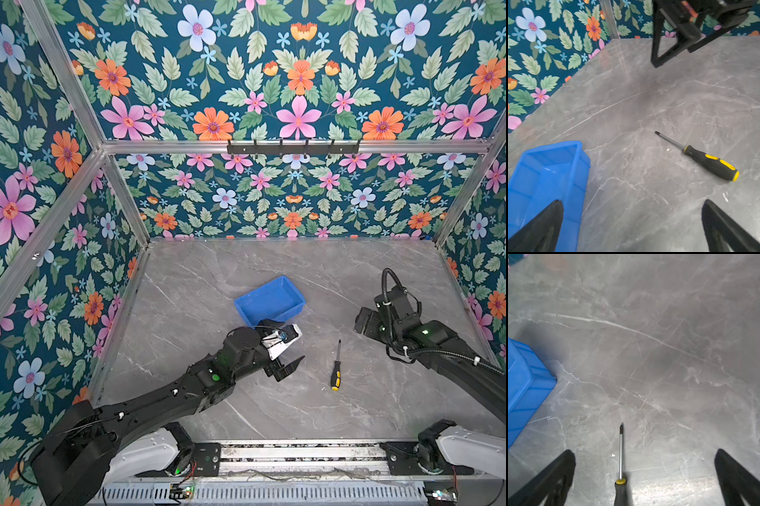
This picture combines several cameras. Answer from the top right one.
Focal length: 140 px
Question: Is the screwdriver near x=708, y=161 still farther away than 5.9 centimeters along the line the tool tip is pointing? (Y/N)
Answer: Y

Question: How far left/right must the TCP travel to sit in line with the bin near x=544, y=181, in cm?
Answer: 19 centimeters to the left

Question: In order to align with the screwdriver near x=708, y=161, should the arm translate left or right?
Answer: right

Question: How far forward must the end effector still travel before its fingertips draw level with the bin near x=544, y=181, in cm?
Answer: 17 centimeters

